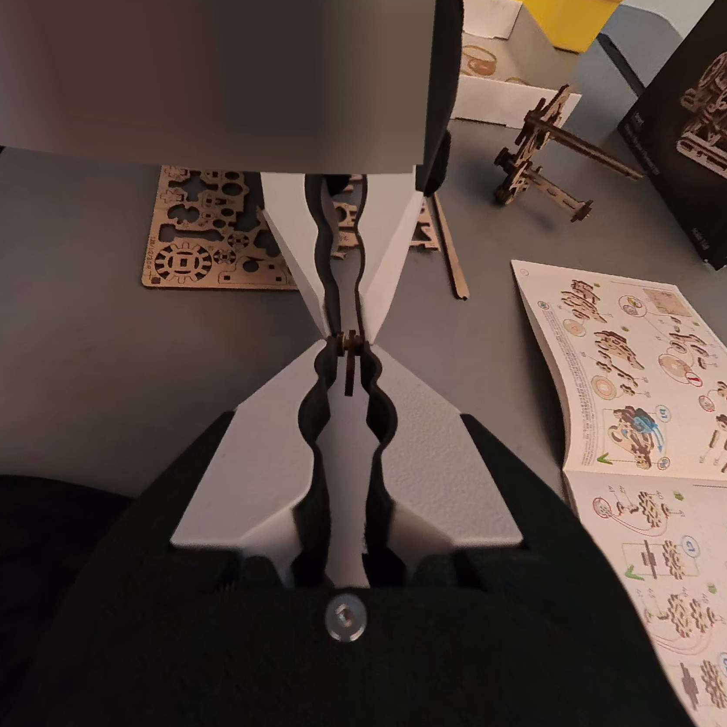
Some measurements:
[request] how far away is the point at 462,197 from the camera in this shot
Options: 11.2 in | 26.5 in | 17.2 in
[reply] 11.2 in
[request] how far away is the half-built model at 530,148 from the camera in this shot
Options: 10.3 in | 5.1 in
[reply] 10.3 in
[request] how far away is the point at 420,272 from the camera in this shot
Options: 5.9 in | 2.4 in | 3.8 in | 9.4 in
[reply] 9.4 in
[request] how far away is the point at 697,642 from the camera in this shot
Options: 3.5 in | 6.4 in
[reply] 6.4 in
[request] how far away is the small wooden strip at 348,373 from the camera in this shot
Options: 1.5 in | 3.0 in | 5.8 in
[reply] 5.8 in
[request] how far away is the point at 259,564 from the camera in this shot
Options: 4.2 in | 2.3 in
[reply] 2.3 in
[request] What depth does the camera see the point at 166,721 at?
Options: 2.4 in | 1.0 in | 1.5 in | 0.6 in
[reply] 1.5 in
